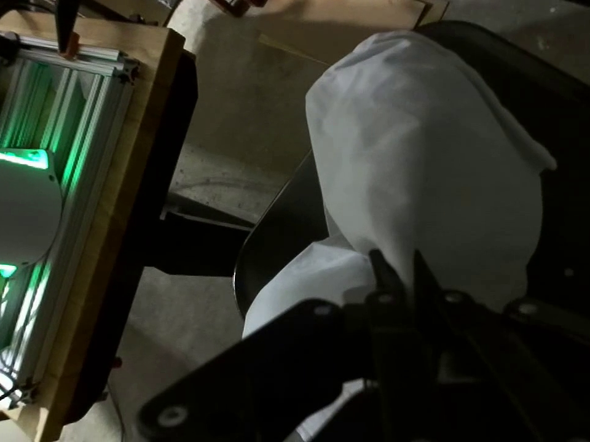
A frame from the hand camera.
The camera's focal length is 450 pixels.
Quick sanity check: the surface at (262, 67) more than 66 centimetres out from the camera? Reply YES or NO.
YES
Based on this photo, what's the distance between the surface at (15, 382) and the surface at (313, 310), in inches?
26.8 inches
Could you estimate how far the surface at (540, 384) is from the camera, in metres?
0.083 metres
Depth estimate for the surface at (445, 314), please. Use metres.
0.118 metres
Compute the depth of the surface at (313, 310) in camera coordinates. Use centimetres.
11.8 centimetres
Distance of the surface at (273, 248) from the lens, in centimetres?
51.3 centimetres
